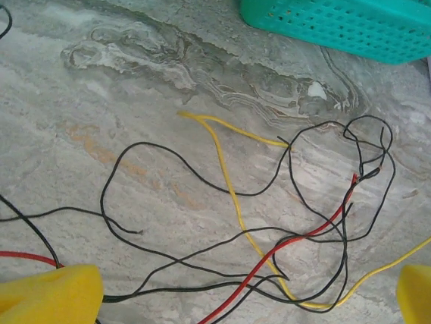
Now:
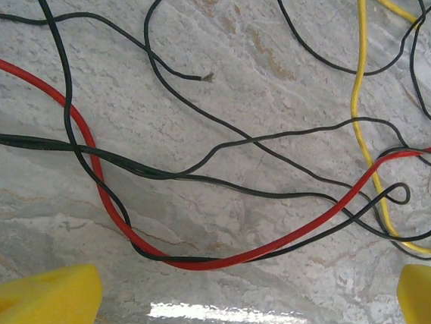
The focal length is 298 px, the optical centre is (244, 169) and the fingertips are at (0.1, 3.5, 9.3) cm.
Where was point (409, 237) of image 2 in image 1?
[305, 299]
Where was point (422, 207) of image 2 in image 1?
[316, 273]
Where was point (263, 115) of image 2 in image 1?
[186, 237]
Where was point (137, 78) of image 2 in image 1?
[99, 233]
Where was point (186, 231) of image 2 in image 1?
out of view
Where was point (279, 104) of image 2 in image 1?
[196, 227]
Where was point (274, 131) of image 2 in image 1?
[195, 246]
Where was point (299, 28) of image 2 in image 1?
[204, 173]
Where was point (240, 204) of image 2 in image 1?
[177, 300]
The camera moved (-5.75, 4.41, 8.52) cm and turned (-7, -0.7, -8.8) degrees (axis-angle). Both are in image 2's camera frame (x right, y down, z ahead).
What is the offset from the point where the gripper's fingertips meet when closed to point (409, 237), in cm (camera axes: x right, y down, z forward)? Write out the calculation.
Same point in image 1: (305, 299)
Lens distortion: small
Corrected for the turn = (305, 299) rotated by (7, 0.7, 8.8) degrees = (289, 266)
Disparity in x = 289 − 409 = -120 px
Pixels from centre = 289 − 244 = 45 px
Depth = (focal length × move right − pixels from centre × move ahead) / disparity = (298 × (-5.75) − 45 × 8.52) / (-120) = (-1713.5 − 383.4) / (-120) = -2096.9 / (-120) = 17.5 cm
Right of the camera = (x − centre x) × depth / focal length = (409 − 244) × 17.5 / 298 = 9.7 cm
Down from the camera = (y − centre y) × depth / focal length = (237 − 169) × 17.5 / 298 = 4.0 cm
From the fingertips = (right, down, depth) − fingertips = (9.7, 4.0, 17.5) − (0.1, 3.5, 9.3) = (9.6, 0.5, 8.2) cm
Between the fingers? no
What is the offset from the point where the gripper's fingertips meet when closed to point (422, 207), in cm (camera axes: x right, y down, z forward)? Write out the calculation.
Same point in image 1: (316, 273)
Lens distortion: small
Corrected for the turn = (316, 273) rotated by (7, 0.7, 8.8) degrees = (304, 244)
Disparity in x = 304 − 422 = -118 px
Pixels from centre = 304 − 244 = 60 px
Depth = (focal length × move right − pixels from centre × move ahead) / disparity = (298 × (-5.75) − 60 × 8.52) / (-118) = (-1713.5 − 511.2) / (-118) = -2224.7 / (-118) = 18.9 cm
Right of the camera = (x − centre x) × depth / focal length = (422 − 244) × 18.9 / 298 = 11.3 cm
Down from the camera = (y − centre y) × depth / focal length = (207 − 169) × 18.9 / 298 = 2.4 cm
From the fingertips = (right, down, depth) − fingertips = (11.3, 2.4, 18.9) − (0.1, 3.5, 9.3) = (11.2, -1.1, 9.6) cm
Between the fingers? no
